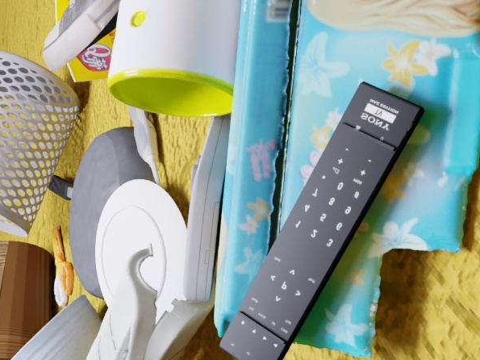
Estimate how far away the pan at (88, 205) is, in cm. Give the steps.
Opposite edges: (131, 127), (72, 262)
Physical size across the line of sight ≈ 16.4 cm
Size in the image = √((131 - 72)² + (262 - 127)²) = 147 px
Focal length ≈ 740 px
Distance from the camera = focal length × physical size / size in the image = 740 × 16.4 / 147 = 82.6 cm
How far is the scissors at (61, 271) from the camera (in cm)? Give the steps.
Opposite edges: (58, 226), (61, 307)
Physical size across the line of sight ≈ 10.7 cm
Size in the image = √((61 - 58)² + (307 - 226)²) = 81 px
Distance from the camera = focal length × physical size / size in the image = 740 × 10.7 / 81 = 97.8 cm
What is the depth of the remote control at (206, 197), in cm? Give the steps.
Opposite edges: (214, 117), (195, 302)
Physical size across the line of sight ≈ 11.4 cm
Size in the image = √((214 - 195)² + (302 - 117)²) = 186 px
Distance from the camera = focal length × physical size / size in the image = 740 × 11.4 / 186 = 45.4 cm
